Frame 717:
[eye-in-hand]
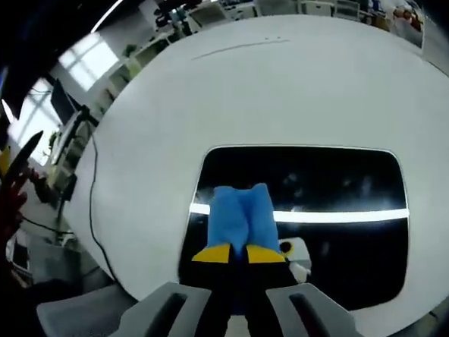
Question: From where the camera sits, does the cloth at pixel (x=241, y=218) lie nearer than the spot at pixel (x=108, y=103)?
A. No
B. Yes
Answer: B.

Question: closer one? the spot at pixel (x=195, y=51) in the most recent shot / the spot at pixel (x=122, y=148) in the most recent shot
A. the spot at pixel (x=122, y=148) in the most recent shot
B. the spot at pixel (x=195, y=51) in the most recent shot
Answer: A.

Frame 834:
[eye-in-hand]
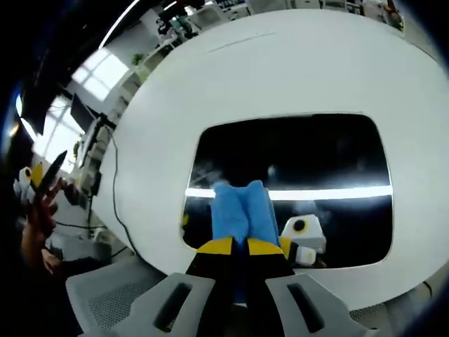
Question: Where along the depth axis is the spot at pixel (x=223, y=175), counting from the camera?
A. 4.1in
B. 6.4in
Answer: B.

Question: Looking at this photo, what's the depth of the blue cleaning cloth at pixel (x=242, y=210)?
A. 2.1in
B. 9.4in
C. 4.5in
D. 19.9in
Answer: C.

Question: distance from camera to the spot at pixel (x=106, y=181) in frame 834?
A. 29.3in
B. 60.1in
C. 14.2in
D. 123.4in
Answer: C.

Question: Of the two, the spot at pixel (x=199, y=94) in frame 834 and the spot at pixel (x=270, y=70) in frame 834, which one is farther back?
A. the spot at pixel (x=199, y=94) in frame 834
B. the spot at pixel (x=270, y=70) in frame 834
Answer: A.

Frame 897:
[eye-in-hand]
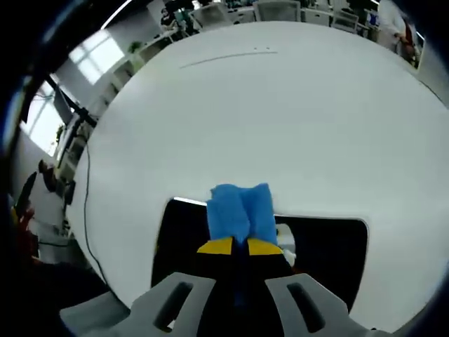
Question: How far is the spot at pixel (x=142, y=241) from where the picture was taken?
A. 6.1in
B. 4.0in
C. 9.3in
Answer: A.

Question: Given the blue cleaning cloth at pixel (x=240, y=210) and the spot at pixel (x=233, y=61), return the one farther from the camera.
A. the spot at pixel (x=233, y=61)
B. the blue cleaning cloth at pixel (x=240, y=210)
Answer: A.

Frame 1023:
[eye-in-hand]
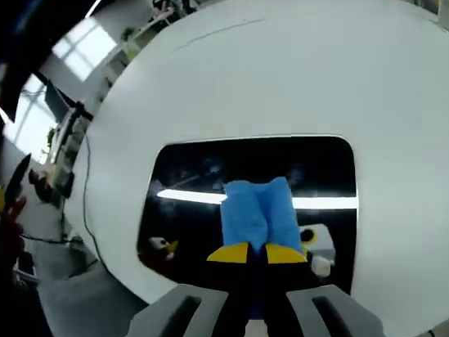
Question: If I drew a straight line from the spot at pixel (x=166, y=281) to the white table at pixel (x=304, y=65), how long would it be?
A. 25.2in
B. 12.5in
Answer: B.

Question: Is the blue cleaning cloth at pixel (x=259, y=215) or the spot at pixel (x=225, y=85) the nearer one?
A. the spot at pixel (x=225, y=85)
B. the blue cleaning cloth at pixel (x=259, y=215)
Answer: B.

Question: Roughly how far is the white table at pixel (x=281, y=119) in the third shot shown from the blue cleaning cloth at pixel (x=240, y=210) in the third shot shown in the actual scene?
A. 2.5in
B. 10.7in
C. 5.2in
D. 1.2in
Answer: C.

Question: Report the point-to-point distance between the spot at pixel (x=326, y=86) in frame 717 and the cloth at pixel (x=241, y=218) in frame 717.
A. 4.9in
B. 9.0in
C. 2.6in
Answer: B.

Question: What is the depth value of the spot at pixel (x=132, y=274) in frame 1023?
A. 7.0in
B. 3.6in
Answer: A.

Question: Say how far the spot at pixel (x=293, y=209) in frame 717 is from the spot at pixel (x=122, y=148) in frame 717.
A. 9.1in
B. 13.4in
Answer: B.

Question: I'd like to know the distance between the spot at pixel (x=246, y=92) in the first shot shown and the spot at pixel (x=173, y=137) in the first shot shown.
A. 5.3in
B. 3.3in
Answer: A.

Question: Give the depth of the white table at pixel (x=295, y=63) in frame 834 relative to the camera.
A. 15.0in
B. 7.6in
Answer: B.

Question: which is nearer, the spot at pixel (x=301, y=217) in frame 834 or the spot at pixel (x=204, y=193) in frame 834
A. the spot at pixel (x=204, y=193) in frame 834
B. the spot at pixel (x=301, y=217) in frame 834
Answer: B.

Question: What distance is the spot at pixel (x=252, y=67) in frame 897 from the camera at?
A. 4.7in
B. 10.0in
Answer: B.

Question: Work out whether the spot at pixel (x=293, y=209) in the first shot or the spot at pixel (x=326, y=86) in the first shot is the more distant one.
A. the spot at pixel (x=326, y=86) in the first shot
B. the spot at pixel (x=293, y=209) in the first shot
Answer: A.

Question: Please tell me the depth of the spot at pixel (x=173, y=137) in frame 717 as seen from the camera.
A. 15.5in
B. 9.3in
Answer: B.

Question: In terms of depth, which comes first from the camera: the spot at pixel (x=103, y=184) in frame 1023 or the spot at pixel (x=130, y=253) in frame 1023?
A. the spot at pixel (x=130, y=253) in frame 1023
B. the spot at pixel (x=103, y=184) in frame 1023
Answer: A.

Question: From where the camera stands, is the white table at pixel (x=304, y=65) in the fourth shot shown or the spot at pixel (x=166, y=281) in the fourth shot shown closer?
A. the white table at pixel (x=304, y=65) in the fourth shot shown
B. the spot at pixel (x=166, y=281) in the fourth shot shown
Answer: B.

